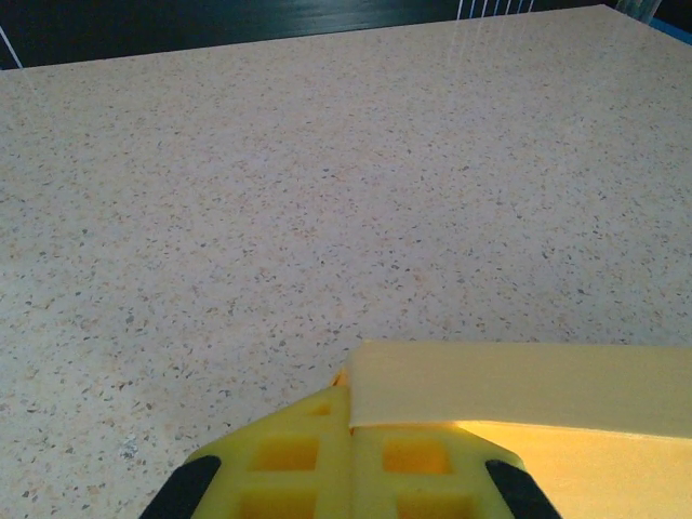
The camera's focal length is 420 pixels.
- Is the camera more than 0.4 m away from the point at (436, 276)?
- no
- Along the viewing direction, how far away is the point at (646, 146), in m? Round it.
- Estimated at 0.36 m.
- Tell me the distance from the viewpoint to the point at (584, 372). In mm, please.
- Roughly 96 mm from the viewpoint.
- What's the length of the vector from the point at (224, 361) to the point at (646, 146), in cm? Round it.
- Straight line: 38 cm.
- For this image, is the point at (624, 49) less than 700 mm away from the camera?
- yes
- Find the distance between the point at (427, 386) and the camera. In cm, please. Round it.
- It's 9 cm away.
